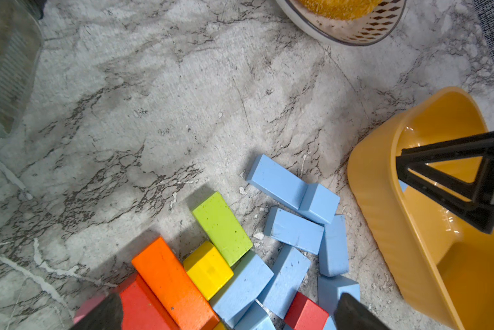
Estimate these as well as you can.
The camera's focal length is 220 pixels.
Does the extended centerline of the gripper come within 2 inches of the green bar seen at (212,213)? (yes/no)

Yes.

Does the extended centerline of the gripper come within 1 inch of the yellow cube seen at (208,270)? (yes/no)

No.

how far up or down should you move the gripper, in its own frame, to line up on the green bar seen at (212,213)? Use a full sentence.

The TCP, moving up or down in the end effector's frame to center on the green bar seen at (212,213), needs to go 0.9 inches down.

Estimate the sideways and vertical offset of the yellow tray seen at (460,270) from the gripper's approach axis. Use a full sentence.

To center the yellow tray seen at (460,270) on the tool axis, the gripper moves 12.5 inches right and 5.7 inches down.

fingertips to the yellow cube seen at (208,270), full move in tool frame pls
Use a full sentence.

Measured from the fingertips in the end effector's frame, the yellow cube seen at (208,270) lies 0.5 inches left, 2.0 inches down and 2.5 inches forward.

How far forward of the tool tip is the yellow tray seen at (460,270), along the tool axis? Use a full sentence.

Depth-wise, along the approach, the yellow tray lies in front of the fingers by 5.7 inches.

